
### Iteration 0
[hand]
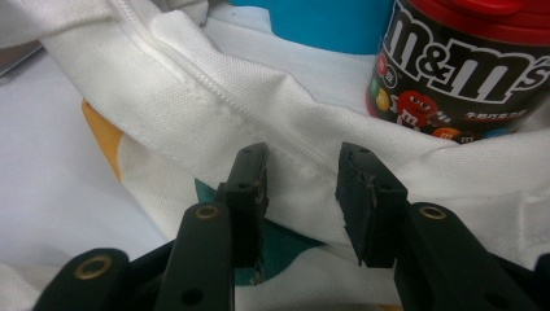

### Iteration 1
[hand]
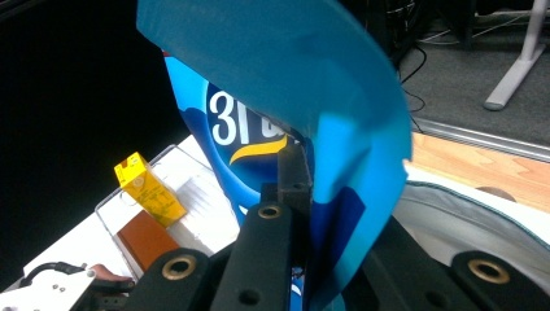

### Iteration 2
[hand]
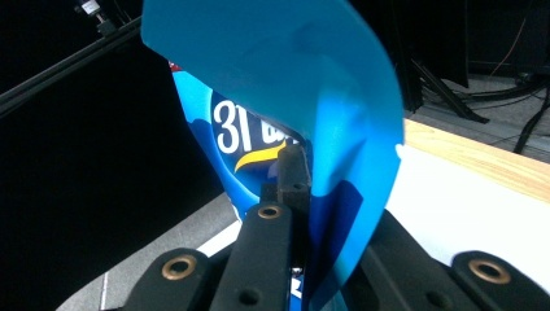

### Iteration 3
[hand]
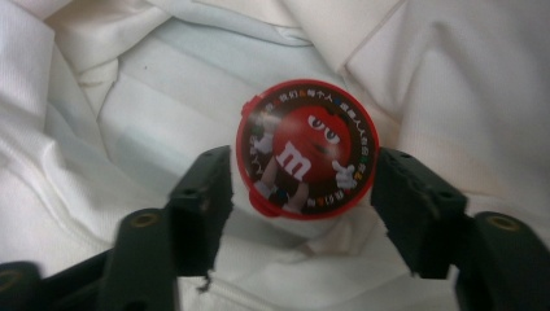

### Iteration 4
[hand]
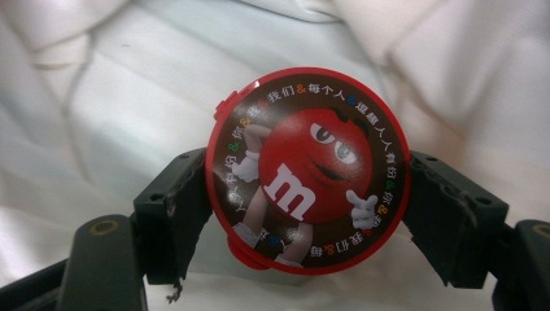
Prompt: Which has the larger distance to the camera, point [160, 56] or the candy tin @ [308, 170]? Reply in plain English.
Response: point [160, 56]

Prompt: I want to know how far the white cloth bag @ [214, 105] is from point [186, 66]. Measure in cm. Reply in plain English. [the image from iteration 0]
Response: roughly 1.5 centimetres

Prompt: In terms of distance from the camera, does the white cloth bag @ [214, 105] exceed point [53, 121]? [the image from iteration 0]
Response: no

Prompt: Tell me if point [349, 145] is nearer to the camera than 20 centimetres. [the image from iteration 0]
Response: yes

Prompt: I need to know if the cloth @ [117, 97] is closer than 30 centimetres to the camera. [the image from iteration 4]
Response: yes

